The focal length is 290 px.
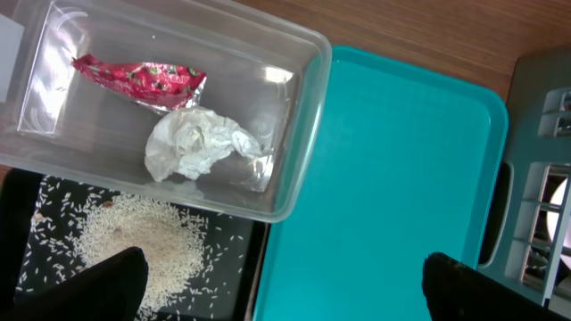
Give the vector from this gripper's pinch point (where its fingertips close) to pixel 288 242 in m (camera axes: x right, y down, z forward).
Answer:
(0.003, 0.073, 0.283)

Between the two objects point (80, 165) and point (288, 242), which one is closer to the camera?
point (80, 165)

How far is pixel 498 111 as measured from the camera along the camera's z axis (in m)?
0.412

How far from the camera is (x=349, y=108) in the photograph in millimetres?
388

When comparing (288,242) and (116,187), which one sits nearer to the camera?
(116,187)

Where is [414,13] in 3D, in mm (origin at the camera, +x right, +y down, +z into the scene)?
(178, -206, 402)

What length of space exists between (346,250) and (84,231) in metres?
0.325

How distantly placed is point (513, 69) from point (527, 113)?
8.2cm

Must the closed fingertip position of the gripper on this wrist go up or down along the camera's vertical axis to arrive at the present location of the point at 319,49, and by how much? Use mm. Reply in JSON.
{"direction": "up", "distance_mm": 142}

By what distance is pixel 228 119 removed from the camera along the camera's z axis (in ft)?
1.086

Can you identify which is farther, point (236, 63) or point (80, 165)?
point (236, 63)

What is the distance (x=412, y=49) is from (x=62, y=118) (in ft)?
1.486

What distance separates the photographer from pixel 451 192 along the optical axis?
1.367 feet

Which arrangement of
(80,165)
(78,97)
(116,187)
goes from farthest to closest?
(78,97) → (80,165) → (116,187)

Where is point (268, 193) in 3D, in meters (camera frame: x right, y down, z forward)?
(-0.024, 0.041, 0.369)

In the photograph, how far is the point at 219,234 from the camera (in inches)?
14.30

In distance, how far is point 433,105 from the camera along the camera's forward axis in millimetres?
407

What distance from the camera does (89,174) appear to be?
9.77 inches

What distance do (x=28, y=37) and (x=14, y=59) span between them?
0.095 ft

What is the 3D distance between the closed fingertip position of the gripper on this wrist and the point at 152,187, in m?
0.215

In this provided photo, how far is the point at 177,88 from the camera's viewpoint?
0.329m

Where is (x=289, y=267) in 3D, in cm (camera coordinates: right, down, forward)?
(0.3, 14.0, 38.0)

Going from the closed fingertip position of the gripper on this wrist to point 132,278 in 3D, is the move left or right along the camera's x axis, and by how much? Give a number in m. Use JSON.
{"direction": "left", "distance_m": 0.046}

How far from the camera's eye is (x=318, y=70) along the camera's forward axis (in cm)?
28.2

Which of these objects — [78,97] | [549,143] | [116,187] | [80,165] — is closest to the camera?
[116,187]

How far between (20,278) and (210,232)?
0.214 m

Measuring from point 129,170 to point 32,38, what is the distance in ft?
0.568
